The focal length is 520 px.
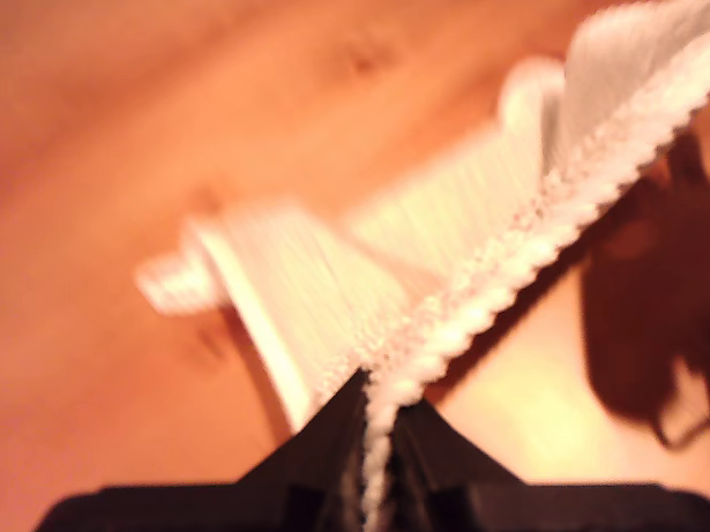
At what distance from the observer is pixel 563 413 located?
238 mm

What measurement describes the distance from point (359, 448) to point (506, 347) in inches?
6.74

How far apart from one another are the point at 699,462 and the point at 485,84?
23.8cm

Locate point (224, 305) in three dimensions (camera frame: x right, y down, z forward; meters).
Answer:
(-0.071, 0.021, 0.285)

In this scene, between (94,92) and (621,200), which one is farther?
(94,92)

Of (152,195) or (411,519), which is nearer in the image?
(411,519)

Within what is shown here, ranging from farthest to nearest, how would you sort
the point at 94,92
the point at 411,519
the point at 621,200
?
the point at 94,92
the point at 621,200
the point at 411,519

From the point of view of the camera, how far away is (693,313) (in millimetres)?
252

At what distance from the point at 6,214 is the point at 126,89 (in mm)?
115

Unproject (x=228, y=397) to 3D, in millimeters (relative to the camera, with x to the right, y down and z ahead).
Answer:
(-63, 66, 260)

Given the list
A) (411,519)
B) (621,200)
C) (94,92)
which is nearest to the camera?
(411,519)

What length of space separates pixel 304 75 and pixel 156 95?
0.338ft

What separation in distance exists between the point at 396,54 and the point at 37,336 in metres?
0.279

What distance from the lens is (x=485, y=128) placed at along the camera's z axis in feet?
1.044

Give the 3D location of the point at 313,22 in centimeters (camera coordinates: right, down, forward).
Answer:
(-3.0, -17.6, 38.0)

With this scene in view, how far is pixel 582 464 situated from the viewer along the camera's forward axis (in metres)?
0.227

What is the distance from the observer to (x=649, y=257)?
268mm

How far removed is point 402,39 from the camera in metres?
0.361

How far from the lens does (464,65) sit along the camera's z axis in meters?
0.344

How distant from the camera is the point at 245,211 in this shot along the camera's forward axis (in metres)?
0.311

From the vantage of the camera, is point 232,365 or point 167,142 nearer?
point 232,365

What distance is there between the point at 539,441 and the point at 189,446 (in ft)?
0.535

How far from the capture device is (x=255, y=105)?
0.349 metres
